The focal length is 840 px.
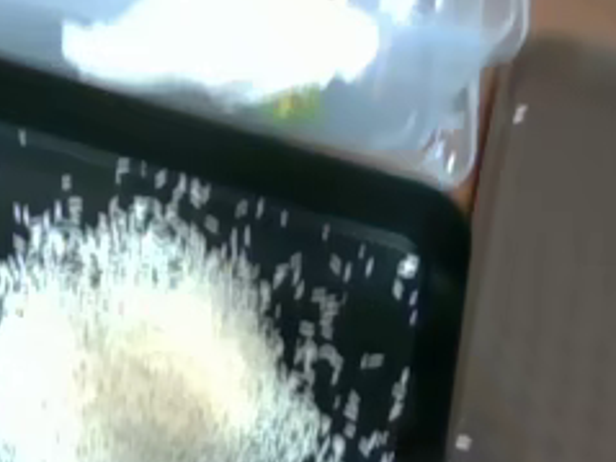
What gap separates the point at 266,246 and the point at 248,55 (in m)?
0.087

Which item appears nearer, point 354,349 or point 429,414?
point 429,414

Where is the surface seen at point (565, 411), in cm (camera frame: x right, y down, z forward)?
(12.0, 8.4, 38.4)

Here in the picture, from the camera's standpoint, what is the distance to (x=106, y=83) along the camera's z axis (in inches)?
16.15

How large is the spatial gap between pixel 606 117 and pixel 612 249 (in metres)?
0.087

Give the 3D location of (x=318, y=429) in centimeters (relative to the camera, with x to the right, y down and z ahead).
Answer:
(0.5, 8.6, 35.6)

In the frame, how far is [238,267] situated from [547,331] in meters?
0.152

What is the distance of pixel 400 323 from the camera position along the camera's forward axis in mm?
389

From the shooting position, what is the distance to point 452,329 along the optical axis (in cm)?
36.0

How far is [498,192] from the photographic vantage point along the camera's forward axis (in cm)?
43.7

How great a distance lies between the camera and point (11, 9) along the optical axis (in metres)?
0.370

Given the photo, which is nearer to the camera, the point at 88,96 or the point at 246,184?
the point at 88,96

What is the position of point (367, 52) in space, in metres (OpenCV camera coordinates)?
(0.026, -0.077, 0.370)

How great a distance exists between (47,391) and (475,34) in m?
0.228

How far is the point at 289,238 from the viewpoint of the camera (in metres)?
0.399

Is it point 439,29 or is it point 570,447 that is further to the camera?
point 570,447

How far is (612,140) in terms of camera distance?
0.470 metres

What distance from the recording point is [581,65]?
1.602ft

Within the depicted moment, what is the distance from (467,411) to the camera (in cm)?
37.4

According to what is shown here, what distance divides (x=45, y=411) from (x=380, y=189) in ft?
0.576
